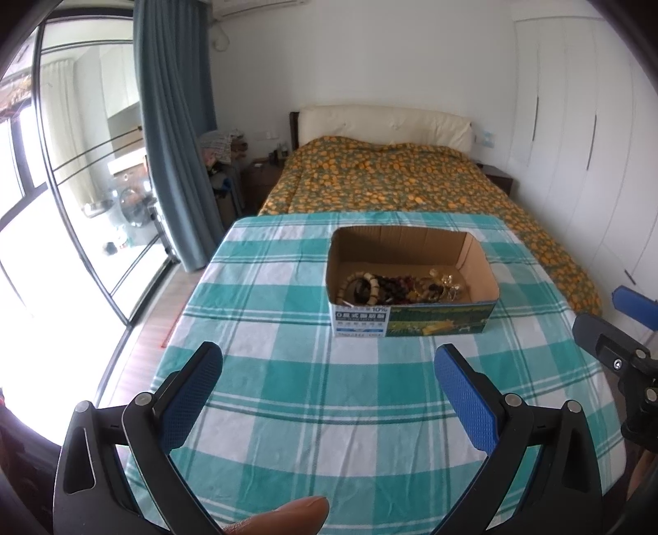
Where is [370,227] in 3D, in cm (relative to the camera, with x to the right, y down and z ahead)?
(8.7, -9.0, 49.9)

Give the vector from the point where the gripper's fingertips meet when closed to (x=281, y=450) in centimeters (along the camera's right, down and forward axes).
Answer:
(-6.0, 19.9, 14.2)

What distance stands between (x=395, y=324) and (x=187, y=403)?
0.349 metres

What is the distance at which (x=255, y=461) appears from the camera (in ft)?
0.846

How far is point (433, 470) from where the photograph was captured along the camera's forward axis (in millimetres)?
233

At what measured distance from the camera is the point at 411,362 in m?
0.369

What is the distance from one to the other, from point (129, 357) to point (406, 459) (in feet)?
5.512

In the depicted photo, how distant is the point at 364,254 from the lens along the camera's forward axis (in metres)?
0.543

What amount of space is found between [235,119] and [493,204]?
241.0 centimetres

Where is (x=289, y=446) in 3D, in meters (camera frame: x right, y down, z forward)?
(-0.049, 0.229, 0.278)

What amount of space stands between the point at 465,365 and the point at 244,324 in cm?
41.6

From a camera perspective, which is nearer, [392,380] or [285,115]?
[392,380]

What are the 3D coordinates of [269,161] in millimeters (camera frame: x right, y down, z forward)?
(-576, -1104, 2321)

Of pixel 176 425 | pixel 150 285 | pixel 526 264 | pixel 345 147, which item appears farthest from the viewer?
pixel 345 147

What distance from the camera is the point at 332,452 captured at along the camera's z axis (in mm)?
270

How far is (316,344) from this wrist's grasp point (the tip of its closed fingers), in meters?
0.290

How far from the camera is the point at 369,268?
0.543 m

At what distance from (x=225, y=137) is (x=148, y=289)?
4.845 ft

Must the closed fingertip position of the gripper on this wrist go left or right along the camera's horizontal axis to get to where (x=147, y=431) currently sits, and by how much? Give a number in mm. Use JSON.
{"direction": "left", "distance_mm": 52}

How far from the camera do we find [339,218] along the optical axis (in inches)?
28.55

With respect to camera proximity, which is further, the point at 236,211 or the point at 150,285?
the point at 236,211

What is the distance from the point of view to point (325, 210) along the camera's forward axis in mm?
1393

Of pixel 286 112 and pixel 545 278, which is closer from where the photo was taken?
pixel 545 278

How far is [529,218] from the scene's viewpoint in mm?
1252

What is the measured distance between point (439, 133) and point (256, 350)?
2.399 meters

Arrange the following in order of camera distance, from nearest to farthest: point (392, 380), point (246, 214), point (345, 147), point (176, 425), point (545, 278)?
point (176, 425) < point (392, 380) < point (545, 278) < point (345, 147) < point (246, 214)

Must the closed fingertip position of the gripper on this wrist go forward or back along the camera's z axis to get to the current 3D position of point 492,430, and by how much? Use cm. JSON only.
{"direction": "back", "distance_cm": 7.6}
